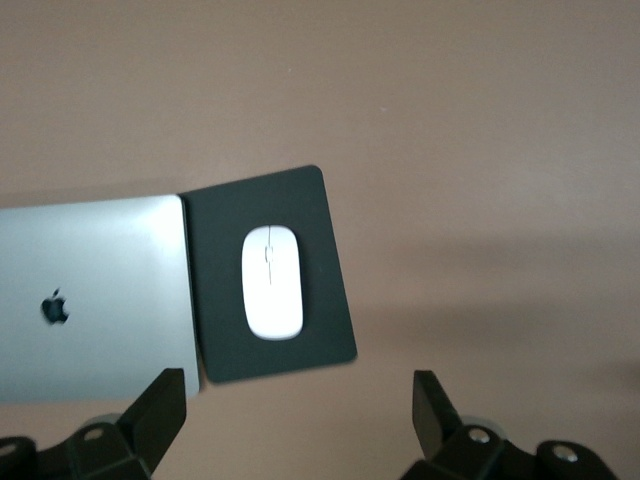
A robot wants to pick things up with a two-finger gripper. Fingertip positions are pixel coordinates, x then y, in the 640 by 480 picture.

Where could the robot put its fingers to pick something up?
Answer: [[237, 283], [312, 279]]

